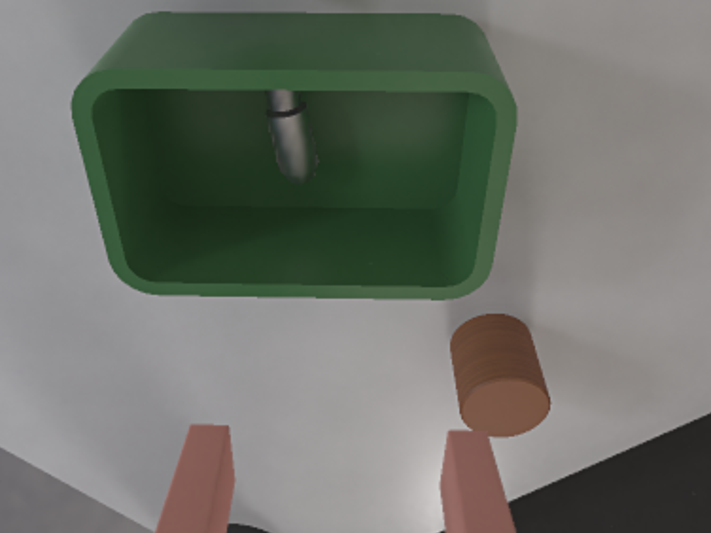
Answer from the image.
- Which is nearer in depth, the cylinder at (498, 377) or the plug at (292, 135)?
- the plug
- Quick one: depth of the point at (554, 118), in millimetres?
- 306 millimetres
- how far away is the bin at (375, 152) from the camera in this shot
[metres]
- 0.313 metres
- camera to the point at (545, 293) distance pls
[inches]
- 14.5 inches
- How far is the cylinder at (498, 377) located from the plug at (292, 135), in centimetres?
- 15.7 centimetres
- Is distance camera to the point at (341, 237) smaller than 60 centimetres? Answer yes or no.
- yes
